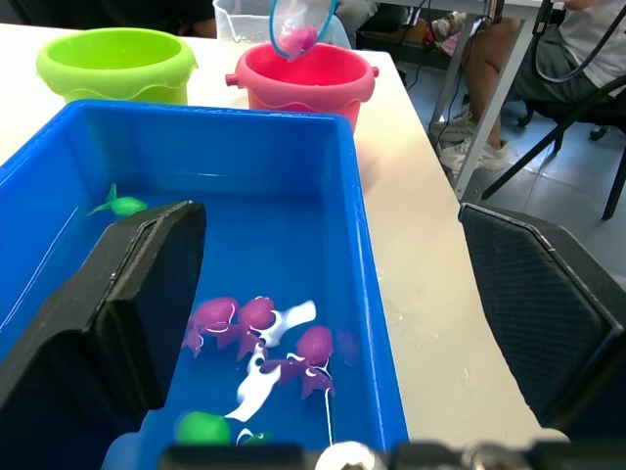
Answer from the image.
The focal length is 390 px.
Q1. depth of the surface at (160, 163)
A1. 11.0in.

Q2. Which one's further back, the surface at (598, 96) or the surface at (407, 343)?
A2. The surface at (598, 96).

Q3. Give me the range from the camera to the surface at (264, 357).
A3. 7.4in.

Q4. Find out if the surface at (263, 355) is farther than 16in from the camera
(Y/N)
A4. N.

Q5. I'm checking: the surface at (305, 127) further than 19in from the camera? (Y/N)
A5. N.

